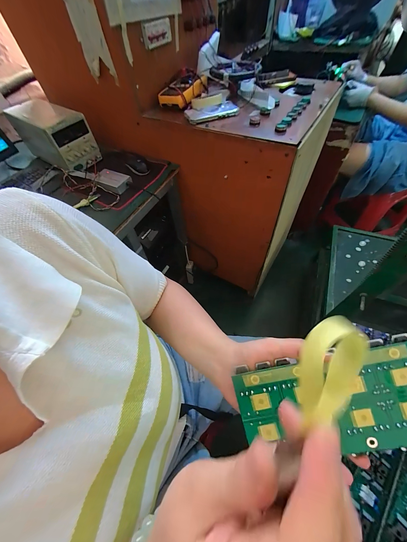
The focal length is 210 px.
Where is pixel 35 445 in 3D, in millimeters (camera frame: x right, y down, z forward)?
(-120, 125, 148)

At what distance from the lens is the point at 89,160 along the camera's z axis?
0.710m

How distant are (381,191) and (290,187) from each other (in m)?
0.726

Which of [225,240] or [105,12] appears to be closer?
[105,12]

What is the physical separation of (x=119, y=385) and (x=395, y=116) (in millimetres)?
1434

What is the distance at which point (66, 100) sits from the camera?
73.0 centimetres

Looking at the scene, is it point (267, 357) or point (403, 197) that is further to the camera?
point (403, 197)

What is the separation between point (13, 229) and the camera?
0.163m

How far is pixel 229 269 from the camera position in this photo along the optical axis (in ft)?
3.425

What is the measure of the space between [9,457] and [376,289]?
608 millimetres

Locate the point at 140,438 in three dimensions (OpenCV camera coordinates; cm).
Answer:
(-6.1, 16.2, 20.0)

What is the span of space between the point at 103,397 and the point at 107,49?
2.638 ft

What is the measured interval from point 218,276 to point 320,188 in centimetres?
71.7

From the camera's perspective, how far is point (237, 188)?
0.677 metres

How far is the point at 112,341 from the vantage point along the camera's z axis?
0.667ft

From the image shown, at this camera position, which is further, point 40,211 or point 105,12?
point 105,12

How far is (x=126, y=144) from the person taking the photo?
2.490 feet

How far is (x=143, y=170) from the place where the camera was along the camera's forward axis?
0.710 m

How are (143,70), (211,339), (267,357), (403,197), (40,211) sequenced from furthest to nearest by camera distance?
(403,197), (143,70), (211,339), (267,357), (40,211)

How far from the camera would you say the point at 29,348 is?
139mm

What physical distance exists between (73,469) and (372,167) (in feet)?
4.491

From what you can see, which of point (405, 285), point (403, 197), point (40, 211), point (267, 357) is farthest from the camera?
point (403, 197)

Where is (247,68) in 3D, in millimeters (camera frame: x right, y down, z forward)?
(140, -641, 654)
